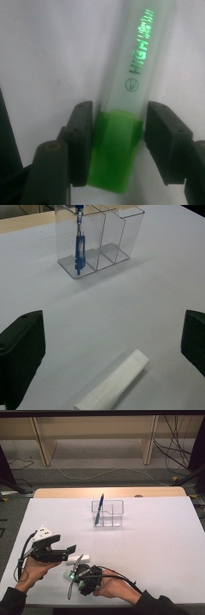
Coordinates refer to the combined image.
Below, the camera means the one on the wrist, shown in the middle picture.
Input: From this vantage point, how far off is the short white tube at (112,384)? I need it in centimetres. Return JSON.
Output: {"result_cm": 17.5}
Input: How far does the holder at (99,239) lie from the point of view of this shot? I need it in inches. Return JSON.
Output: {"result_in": 10.3}
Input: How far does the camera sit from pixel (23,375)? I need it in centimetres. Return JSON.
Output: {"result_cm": 7.2}
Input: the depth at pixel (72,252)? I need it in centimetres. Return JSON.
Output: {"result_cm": 26.2}
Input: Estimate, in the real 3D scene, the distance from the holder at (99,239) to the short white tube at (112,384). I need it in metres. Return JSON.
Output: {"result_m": 0.190}
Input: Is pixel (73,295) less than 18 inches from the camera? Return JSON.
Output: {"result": true}
